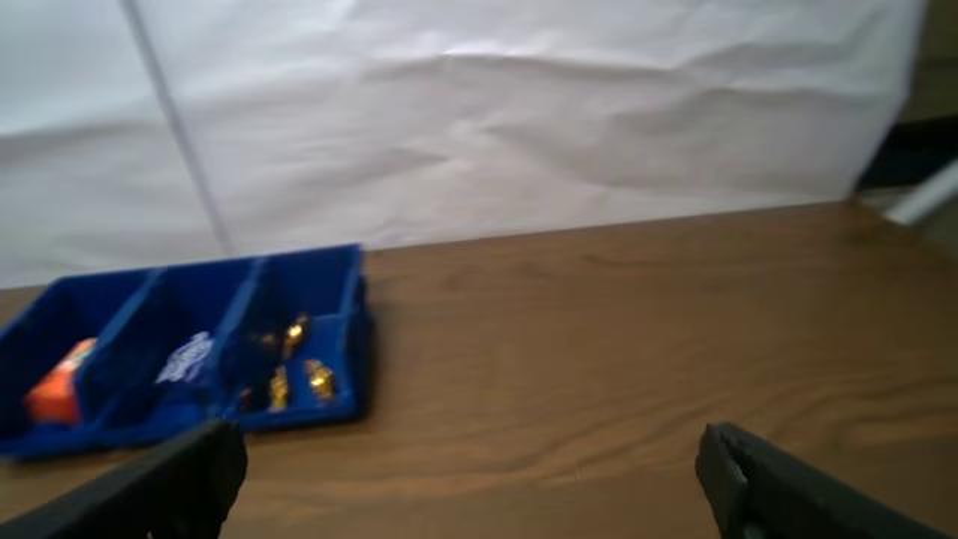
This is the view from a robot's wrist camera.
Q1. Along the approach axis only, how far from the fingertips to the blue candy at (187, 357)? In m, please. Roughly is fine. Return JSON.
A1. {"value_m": 0.28}

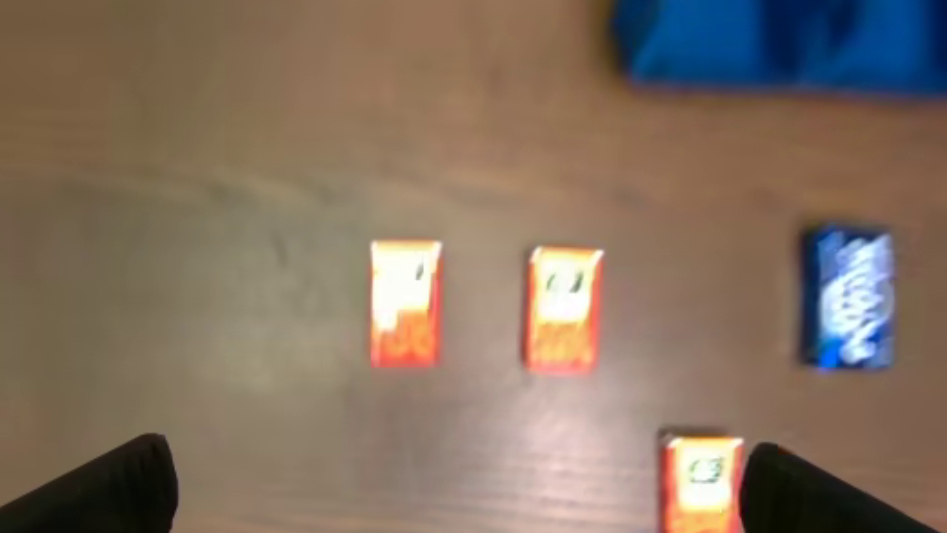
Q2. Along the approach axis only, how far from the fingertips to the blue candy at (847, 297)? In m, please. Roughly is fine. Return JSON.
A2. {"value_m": 0.21}

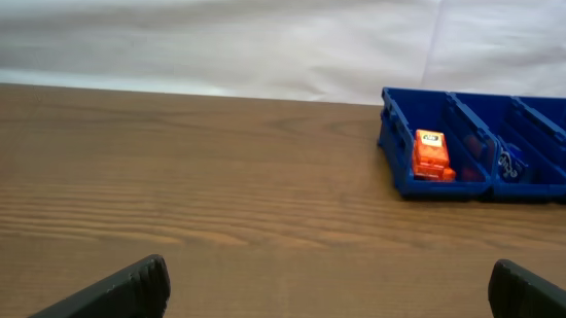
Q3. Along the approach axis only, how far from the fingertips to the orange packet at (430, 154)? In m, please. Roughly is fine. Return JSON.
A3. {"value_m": 0.30}

